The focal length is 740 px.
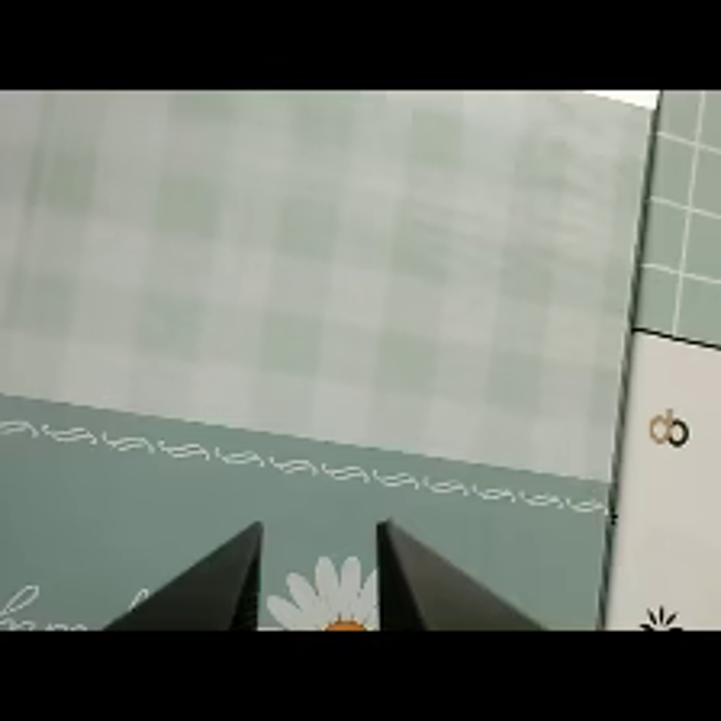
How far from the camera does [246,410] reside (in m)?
0.487

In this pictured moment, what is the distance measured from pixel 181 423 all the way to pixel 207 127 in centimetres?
19.8

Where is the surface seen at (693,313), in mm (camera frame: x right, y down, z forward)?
(288, -66, 561)

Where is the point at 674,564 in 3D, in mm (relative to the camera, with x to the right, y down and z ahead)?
(265, 121, 543)

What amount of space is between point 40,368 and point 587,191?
40.6cm

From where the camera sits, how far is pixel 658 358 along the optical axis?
55.2 cm

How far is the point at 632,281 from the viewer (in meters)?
0.553

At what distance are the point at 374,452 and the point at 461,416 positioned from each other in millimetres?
68

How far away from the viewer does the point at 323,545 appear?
49.1 cm

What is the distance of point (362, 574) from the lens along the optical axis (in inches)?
19.47

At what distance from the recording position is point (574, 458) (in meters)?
0.533

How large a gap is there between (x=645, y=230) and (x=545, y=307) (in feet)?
0.344

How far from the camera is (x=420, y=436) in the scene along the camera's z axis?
0.511 metres

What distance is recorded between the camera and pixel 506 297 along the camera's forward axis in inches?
20.83

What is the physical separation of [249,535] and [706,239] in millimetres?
522

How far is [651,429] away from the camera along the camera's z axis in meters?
0.547

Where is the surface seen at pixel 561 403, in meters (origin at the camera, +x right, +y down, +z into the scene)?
(0.180, 0.002, 0.533)

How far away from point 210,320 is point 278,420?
80 millimetres
